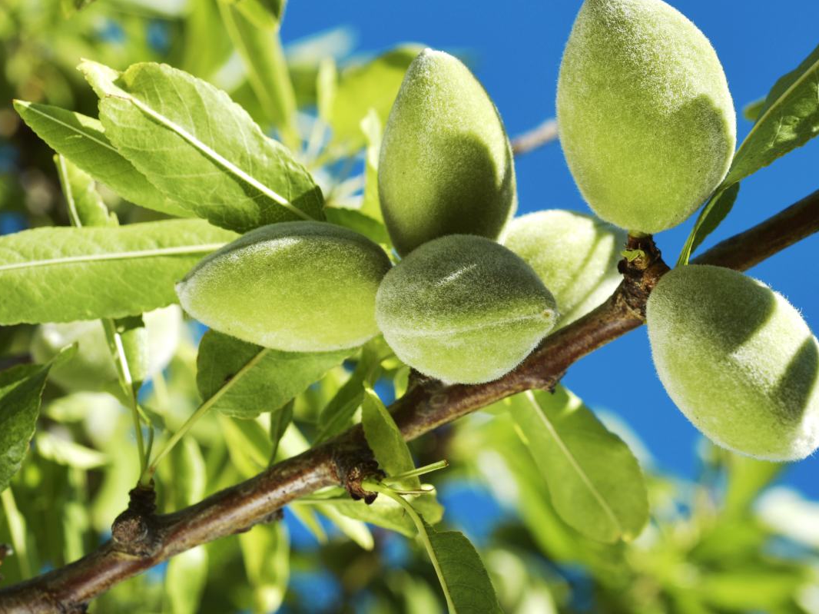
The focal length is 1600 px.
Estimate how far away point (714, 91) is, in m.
0.217
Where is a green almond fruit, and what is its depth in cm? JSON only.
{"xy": [641, 108], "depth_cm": 21.3}
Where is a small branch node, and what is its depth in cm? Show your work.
Location: (138, 523)
Edges: (131, 554), (145, 486)
Apparent span = √((145 − 131)² + (554 − 486)²) = 69 px
Actual span ≈ 1.1 cm
Depth = focal length × actual span / apparent span = 1600 × 1.1 / 69 = 25.5 cm
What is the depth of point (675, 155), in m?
0.215
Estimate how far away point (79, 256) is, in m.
0.242
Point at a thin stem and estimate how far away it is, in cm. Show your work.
Location: (201, 413)
Edges: (144, 479), (264, 347)
Apparent span = √((264 − 144)² + (479 − 347)²) = 178 px
Actual span ≈ 2.7 cm
Depth = focal length × actual span / apparent span = 1600 × 2.7 / 178 = 24.3 cm
